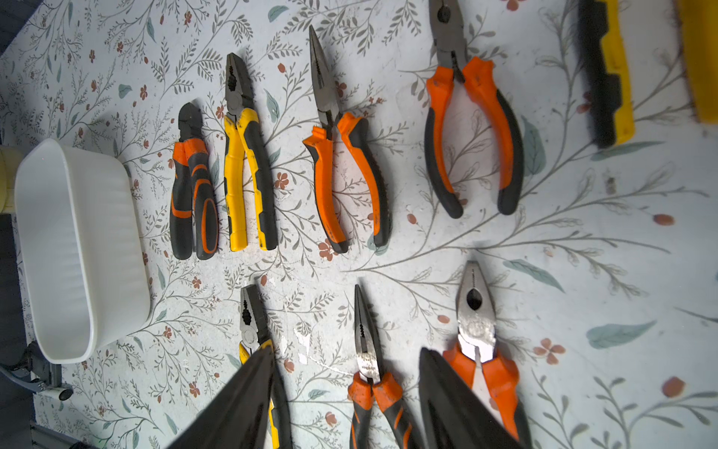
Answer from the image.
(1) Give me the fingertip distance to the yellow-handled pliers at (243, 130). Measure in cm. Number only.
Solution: 21.3
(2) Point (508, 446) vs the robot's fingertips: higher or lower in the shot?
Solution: lower
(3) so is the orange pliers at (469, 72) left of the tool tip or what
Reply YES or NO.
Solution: NO
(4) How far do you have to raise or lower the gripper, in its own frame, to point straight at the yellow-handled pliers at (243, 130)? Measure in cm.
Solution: 5.3 up
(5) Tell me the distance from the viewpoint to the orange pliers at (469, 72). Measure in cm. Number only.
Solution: 15.4
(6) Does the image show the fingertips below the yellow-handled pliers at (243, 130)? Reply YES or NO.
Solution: YES
